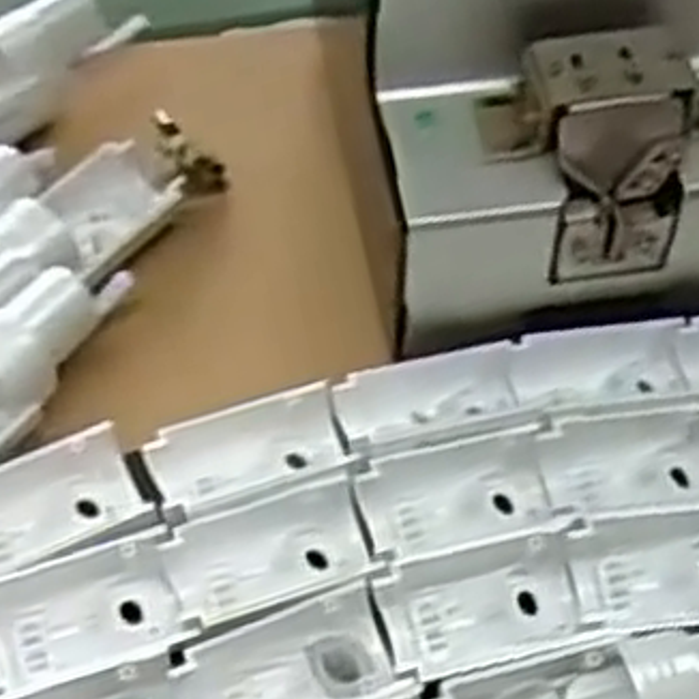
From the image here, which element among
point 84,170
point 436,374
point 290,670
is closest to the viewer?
point 290,670

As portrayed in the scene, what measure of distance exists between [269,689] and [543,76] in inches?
7.51

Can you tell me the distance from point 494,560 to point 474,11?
0.160 meters

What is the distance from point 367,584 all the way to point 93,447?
0.313ft

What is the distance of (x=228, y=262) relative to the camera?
51.0 centimetres

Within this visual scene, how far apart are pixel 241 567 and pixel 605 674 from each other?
110 millimetres

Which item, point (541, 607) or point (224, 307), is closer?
point (541, 607)

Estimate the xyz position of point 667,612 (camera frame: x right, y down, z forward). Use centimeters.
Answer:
(9.1, 7.5, 39.7)

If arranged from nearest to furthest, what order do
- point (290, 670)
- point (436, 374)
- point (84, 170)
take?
1. point (290, 670)
2. point (436, 374)
3. point (84, 170)

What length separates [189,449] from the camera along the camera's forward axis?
0.427 m

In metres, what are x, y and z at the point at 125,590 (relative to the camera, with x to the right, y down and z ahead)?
(-0.064, 0.069, 0.404)

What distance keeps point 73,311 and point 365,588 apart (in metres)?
0.130

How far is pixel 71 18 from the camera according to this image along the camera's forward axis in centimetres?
51.7

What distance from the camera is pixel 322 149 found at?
541 mm

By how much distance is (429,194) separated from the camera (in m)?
0.408

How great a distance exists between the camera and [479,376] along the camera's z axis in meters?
0.440

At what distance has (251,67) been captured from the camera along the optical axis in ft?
1.806

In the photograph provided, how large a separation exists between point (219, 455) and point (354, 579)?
0.064m

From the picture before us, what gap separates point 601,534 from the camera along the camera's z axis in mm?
409

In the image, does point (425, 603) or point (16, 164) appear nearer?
point (425, 603)

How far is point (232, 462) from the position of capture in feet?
1.410

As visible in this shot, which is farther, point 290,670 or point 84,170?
point 84,170

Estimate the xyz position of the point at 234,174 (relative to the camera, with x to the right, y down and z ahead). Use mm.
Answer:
(-43, -65, 527)
